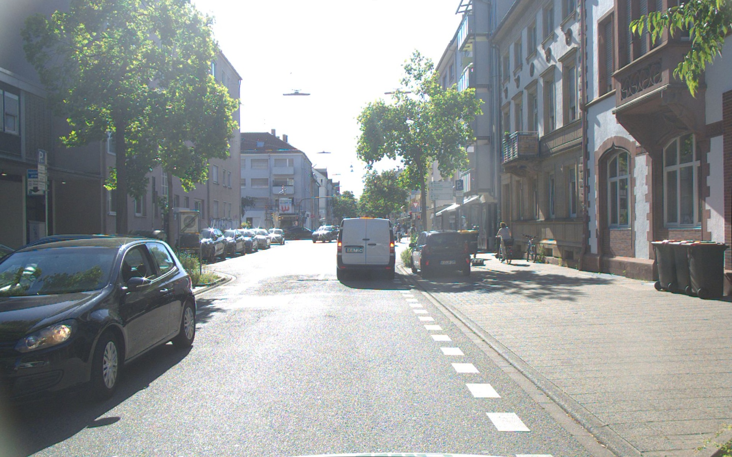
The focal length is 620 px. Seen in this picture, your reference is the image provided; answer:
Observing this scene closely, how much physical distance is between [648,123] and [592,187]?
4.39 m

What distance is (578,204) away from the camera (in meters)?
21.2

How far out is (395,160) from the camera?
94.5 ft

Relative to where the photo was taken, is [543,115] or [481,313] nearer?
[481,313]

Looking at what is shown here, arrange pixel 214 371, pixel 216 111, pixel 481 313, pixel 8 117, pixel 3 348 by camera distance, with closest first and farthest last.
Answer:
pixel 3 348, pixel 214 371, pixel 481 313, pixel 216 111, pixel 8 117

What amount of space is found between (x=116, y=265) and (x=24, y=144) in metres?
22.6

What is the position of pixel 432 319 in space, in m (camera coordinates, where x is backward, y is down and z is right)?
(-10.87, 1.60, 1.06)

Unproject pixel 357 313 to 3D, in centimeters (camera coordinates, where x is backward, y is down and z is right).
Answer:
(-1161, 159, -28)

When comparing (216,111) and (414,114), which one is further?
(414,114)

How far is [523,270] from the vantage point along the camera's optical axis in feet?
69.1

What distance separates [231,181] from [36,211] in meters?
29.5

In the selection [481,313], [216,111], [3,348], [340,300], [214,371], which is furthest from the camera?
[216,111]

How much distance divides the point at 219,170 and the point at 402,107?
3030 centimetres

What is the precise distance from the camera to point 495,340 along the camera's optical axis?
8659 millimetres

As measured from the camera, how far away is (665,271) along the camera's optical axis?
13.5m

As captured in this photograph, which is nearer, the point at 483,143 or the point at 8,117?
the point at 8,117

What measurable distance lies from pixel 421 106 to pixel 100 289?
68.2ft

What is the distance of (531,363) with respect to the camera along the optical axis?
23.4ft

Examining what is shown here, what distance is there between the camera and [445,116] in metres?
26.3

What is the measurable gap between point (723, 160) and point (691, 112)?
1246mm

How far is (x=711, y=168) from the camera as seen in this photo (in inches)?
522

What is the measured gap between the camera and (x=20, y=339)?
5.13 metres

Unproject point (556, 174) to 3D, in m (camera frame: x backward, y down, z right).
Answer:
(-23.54, -1.82, 7.05)
